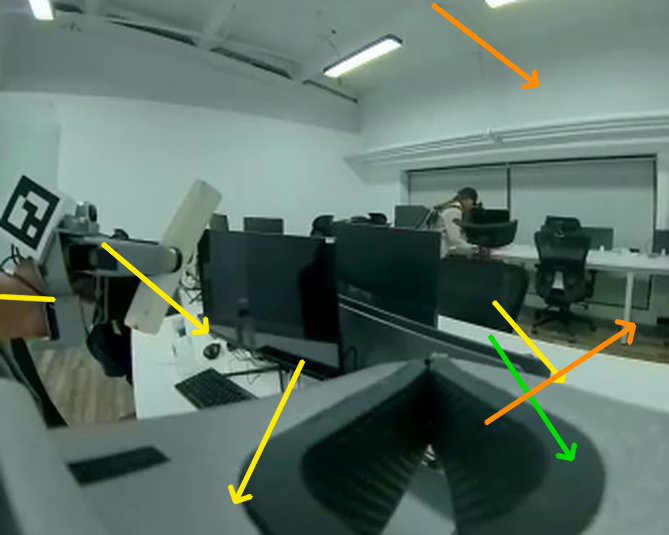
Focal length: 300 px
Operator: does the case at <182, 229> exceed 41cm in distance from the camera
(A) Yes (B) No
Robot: B
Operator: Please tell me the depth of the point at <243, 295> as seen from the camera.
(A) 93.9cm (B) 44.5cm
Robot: A
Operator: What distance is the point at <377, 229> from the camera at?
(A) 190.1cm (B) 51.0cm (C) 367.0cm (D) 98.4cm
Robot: D
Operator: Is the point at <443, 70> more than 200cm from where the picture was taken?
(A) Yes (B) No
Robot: A
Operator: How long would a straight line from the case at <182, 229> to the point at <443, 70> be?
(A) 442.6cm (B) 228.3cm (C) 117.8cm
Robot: A
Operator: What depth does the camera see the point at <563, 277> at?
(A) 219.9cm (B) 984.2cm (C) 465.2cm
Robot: A
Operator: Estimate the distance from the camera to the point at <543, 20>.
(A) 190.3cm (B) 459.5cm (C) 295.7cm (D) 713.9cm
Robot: A
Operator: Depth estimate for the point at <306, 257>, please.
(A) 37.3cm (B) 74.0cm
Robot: B
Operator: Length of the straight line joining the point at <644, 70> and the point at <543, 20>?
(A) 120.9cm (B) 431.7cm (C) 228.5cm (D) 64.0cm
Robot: A
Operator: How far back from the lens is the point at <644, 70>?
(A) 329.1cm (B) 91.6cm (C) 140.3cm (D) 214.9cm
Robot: C
